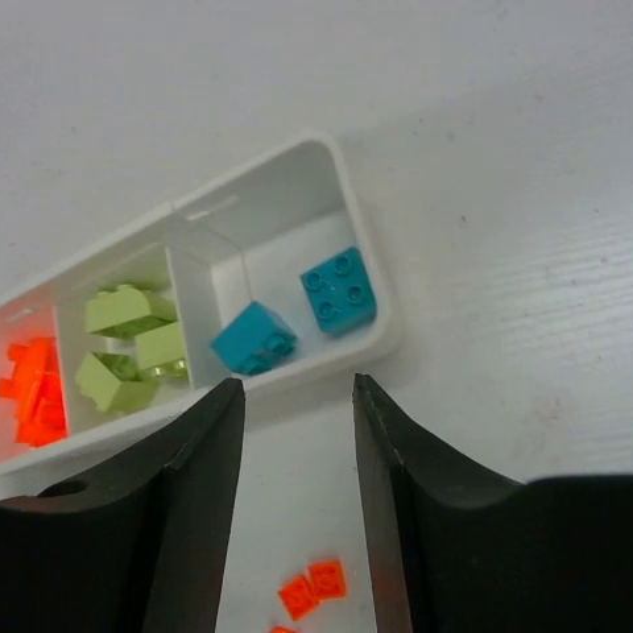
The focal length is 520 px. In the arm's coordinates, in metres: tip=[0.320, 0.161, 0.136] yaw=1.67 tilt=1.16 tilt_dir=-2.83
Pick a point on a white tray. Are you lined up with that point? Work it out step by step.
White tray: at (232, 244)
Where the gripper would land if lowered straight down: (410, 409)
Offset right in the picture ≈ -0.089 m
Offset up in the picture ≈ 0.091 m
Picture right, in the arm's axes = (cos(yaw), sin(yaw)) = (cos(1.67), sin(1.67)) = (-0.099, 0.995)
Picture up, in the arm's axes = (-sin(yaw), cos(yaw)) = (-0.995, -0.099)
Move = offset right × picture right + offset up × picture up = -0.089 × (-0.099, 0.995) + 0.091 × (-0.995, -0.099) = (-0.082, -0.098) m
Target = tip + move = (0.320, 0.161) + (-0.082, -0.098) = (0.238, 0.063) m
Length of the move = √((-0.082)² + (-0.098)²) = 0.128 m
Lined up (within 0.02 m)? 0.128 ≥ 0.02, so no
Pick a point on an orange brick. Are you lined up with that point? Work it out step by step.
Orange brick: at (327, 574)
Where the gripper would land if lowered straight down: (410, 409)
Offset right in the picture ≈ -0.045 m
Offset up in the picture ≈ -0.077 m
Picture right, in the arm's axes = (cos(yaw), sin(yaw)) = (cos(1.67), sin(1.67)) = (-0.099, 0.995)
Picture up, in the arm's axes = (-sin(yaw), cos(yaw)) = (-0.995, -0.099)
Move = offset right × picture right + offset up × picture up = -0.045 × (-0.099, 0.995) + (-0.077) × (-0.995, -0.099) = (0.081, -0.037) m
Target = tip + move = (0.320, 0.161) + (0.081, -0.037) = (0.401, 0.124) m
Length of the move = √(0.081² + (-0.037)²) = 0.089 m
Lined up (within 0.02 m)? 0.089 ≥ 0.02, so no
